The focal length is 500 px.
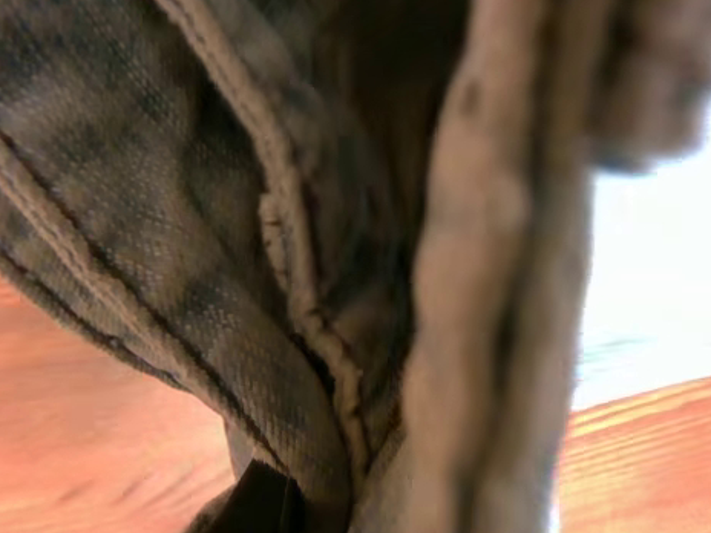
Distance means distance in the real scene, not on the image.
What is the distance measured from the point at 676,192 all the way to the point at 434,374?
267 mm

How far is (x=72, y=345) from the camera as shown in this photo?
0.266m

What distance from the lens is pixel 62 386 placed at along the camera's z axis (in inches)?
10.76

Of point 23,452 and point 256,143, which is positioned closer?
point 256,143

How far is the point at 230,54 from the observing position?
5.05 inches

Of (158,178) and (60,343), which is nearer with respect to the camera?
(158,178)

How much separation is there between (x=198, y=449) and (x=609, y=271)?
27.1cm

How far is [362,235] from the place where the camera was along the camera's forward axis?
138 mm

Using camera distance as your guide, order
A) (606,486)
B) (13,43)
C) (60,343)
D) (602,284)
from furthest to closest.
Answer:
1. (606,486)
2. (602,284)
3. (60,343)
4. (13,43)

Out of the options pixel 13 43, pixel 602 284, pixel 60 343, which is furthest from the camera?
pixel 602 284

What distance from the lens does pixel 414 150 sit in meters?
0.158

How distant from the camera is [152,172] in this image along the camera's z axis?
0.121 meters

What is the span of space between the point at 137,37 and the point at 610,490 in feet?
1.373

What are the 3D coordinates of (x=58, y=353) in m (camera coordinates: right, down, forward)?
(-0.162, 0.047, 0.266)

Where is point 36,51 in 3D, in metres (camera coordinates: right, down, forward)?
(-0.075, -0.051, 0.114)

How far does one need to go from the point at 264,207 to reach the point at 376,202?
3.5 centimetres

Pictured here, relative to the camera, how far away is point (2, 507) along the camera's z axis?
0.978ft

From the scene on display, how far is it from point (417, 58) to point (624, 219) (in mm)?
185

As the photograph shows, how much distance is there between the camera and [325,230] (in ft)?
0.425

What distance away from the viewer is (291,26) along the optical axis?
5.93 inches

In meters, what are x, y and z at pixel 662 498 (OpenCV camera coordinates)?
(0.237, 0.180, 0.388)

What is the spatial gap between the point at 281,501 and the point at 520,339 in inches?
1.89

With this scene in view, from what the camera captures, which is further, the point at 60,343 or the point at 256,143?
the point at 60,343
